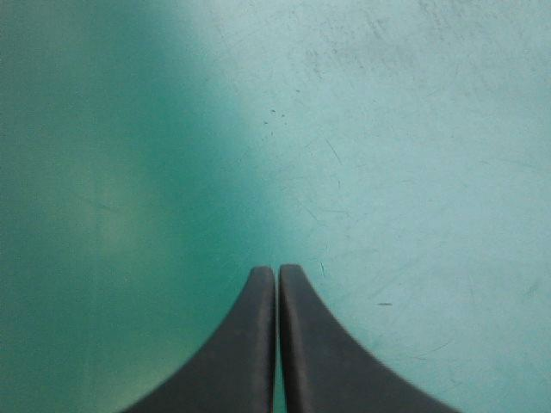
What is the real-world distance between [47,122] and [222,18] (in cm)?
20.4

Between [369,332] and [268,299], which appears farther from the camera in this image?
[369,332]

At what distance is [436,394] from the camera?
281 millimetres

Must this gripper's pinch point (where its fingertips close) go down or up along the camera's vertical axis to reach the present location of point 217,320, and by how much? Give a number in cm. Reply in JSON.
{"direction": "down", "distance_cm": 7.1}

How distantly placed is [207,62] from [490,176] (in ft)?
0.90

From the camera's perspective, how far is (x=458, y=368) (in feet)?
0.93

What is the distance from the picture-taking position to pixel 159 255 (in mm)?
353

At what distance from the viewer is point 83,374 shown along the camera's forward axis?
32.7cm

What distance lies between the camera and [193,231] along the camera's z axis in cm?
35.6

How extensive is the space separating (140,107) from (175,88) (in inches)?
1.50

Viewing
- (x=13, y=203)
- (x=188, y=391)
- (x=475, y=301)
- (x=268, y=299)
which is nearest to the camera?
(x=188, y=391)

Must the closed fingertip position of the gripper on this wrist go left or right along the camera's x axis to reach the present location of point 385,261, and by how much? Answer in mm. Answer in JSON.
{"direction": "right", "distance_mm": 83}

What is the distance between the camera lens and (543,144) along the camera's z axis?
1.092 ft

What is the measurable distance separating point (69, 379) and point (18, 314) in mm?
74

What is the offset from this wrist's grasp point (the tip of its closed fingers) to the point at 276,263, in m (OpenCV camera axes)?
(0.002, 0.030, 0.213)

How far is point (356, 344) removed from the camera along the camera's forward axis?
0.257 ft

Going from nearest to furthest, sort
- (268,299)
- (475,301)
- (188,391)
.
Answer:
(188,391) < (268,299) < (475,301)

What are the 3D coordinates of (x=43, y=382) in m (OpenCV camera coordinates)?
(-0.175, 0.152, 0.330)

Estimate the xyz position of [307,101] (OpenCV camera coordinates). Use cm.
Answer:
(3.2, -7.5, 38.4)

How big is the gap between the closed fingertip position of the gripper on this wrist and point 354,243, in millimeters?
217

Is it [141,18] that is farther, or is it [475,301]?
[141,18]

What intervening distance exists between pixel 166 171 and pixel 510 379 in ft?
0.99

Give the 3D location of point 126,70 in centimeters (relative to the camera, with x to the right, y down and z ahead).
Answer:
(-14.8, -11.7, 43.6)

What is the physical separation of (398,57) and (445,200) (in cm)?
14.1

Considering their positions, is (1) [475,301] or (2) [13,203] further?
(2) [13,203]

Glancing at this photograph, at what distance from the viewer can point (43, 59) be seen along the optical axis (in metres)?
0.46

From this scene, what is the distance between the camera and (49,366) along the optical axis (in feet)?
1.09
